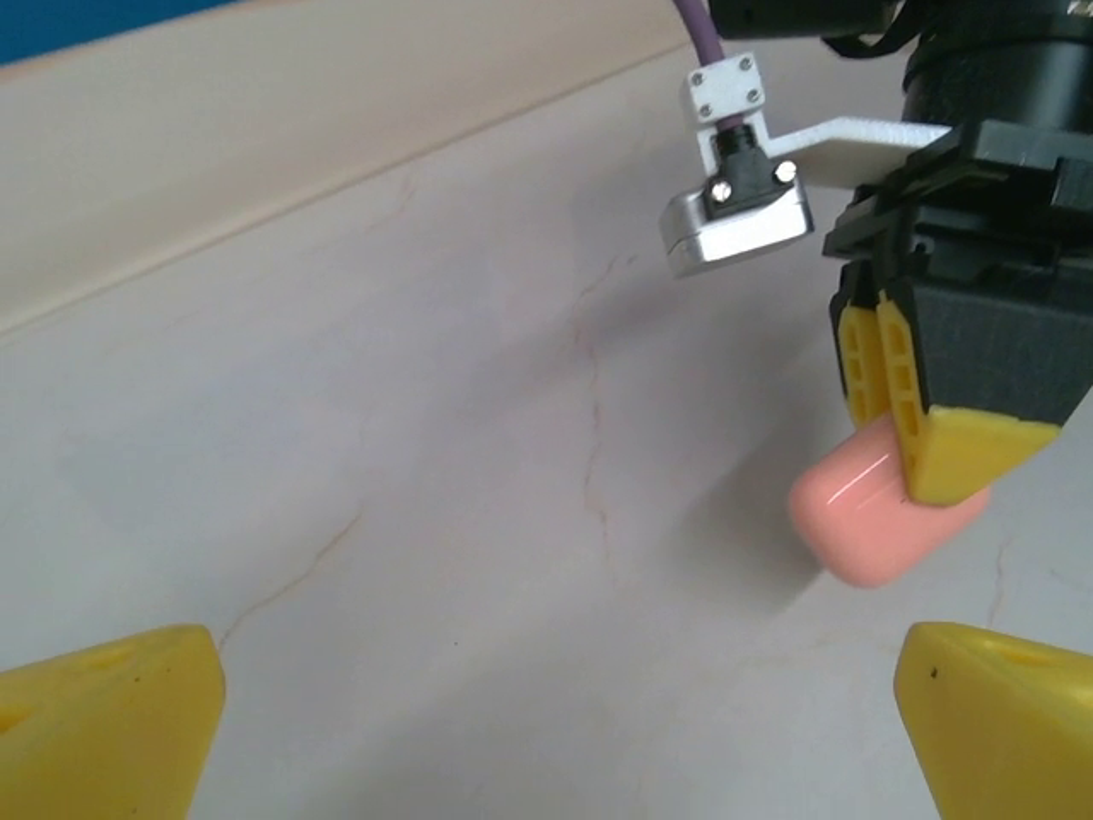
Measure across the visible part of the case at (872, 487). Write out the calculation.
Actual size ≈ 4.2 cm
Edges: (839, 446), (927, 554)
Apparent size = √((927 - 839)² + (554 - 446)²) = 139 px
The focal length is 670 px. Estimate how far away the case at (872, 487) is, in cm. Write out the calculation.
Depth = focal length × actual size / apparent size = 670 × 4.2 / 139 = 20.2 cm
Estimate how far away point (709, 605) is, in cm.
25.8
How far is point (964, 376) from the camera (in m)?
0.181
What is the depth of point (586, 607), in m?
0.261
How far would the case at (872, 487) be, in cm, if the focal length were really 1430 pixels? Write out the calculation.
Depth = focal length × actual size / apparent size = 1430 × 4.2 / 139 = 43.2 cm
